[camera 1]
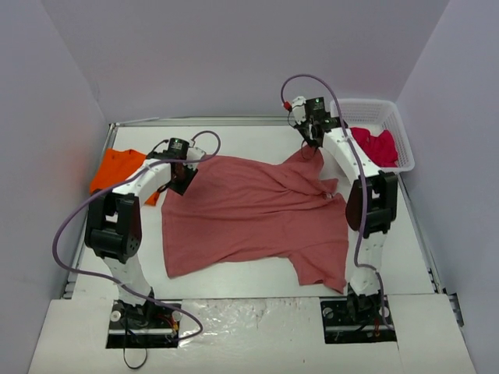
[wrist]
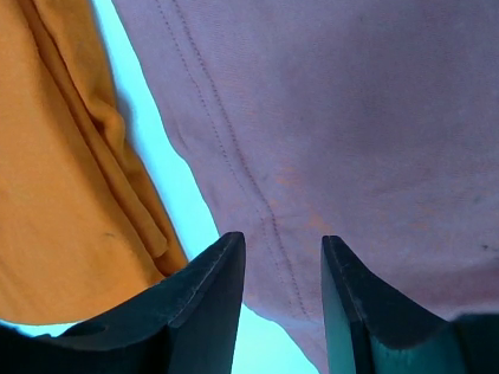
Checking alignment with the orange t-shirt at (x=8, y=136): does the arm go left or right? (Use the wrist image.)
left

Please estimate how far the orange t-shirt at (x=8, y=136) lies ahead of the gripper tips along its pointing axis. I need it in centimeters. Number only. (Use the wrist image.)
5.5

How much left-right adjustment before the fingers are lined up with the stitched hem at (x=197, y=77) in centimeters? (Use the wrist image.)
3.5 left

